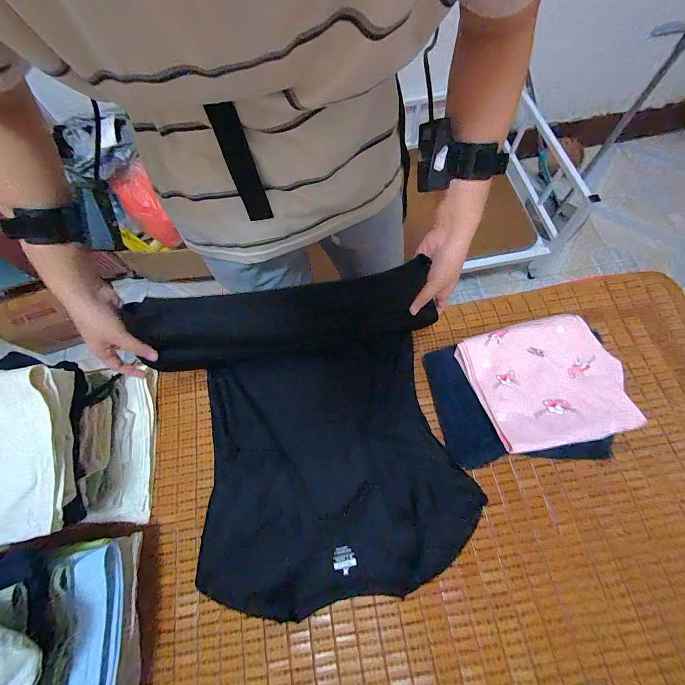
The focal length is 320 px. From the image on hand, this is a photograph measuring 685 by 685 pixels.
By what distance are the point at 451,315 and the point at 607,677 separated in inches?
21.65

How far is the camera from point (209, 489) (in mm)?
514

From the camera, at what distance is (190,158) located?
365 millimetres

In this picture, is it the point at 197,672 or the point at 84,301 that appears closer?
the point at 84,301

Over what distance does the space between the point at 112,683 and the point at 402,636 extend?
35.8 centimetres

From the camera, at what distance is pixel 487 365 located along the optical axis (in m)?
0.478

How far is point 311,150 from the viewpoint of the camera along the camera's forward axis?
1.206 feet

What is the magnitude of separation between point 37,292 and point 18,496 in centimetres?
107.4

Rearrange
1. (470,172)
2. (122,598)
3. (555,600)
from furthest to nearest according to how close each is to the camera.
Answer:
(555,600) > (122,598) > (470,172)

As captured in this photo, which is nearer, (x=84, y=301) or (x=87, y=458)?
(x=84, y=301)

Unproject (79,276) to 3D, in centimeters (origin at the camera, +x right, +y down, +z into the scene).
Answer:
(-31.7, -8.0, 37.9)

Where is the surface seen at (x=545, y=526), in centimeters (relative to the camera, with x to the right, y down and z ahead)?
(31.1, 28.2, 48.3)

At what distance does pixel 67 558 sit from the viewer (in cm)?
38.5

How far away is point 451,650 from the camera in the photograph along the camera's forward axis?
433mm

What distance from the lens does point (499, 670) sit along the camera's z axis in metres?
0.426

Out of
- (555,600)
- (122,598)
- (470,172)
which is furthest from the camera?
(555,600)

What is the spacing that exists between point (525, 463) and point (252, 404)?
463 millimetres

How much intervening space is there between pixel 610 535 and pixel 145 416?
2.522ft

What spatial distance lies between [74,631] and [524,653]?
1.868 ft

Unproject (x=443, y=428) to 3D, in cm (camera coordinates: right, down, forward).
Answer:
(17.0, 14.4, 52.9)

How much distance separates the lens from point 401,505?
1.611 ft

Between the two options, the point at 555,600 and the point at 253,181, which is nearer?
the point at 253,181

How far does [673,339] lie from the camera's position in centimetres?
57.6
